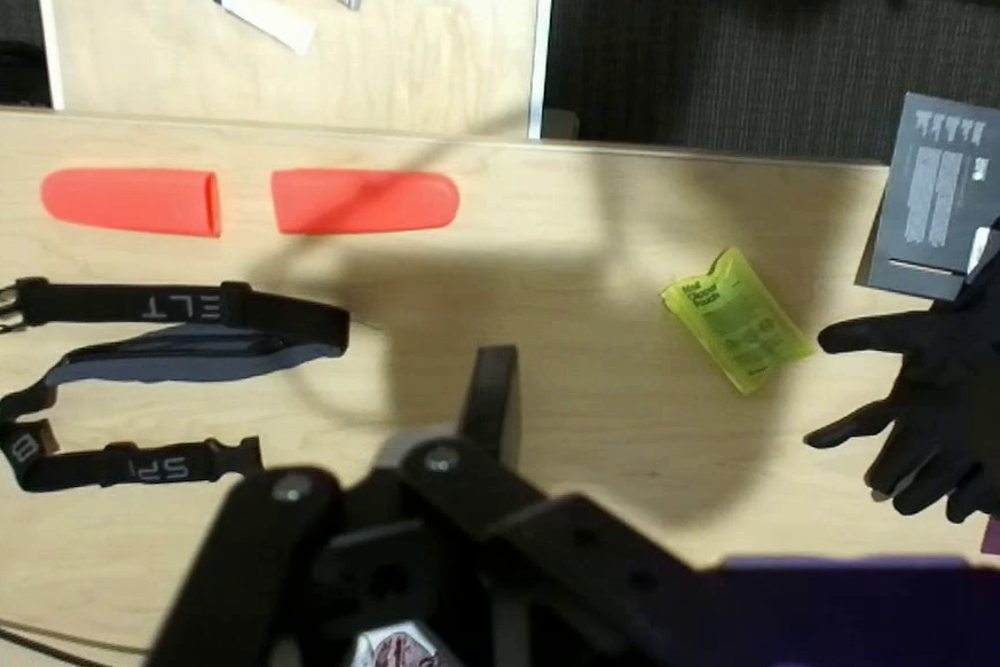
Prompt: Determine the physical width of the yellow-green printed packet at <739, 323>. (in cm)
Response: 5.8 centimeters.

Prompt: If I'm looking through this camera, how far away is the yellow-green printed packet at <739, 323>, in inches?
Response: 22.2 inches.

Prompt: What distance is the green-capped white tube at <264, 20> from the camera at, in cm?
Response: 57.5 centimeters.

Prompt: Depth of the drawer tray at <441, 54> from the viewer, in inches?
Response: 23.2 inches.

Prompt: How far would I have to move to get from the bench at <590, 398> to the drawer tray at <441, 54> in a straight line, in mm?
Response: 265 millimeters.

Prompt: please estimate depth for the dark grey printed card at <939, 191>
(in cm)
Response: 53.9 centimeters.

